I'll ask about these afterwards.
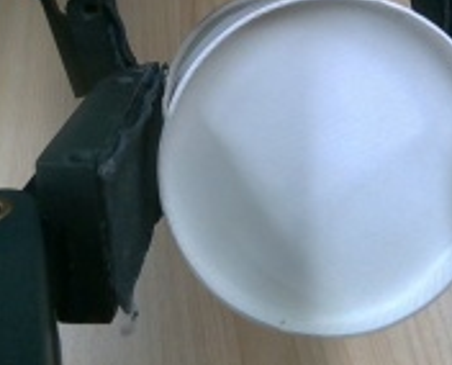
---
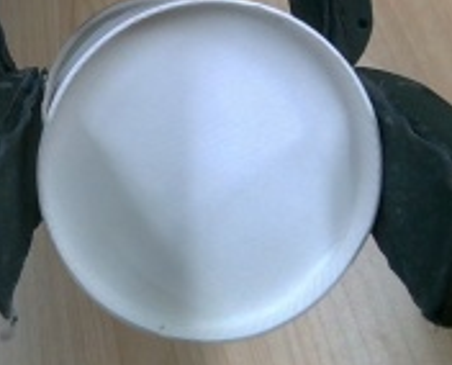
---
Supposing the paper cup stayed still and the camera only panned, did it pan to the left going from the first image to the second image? No
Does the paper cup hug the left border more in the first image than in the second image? No
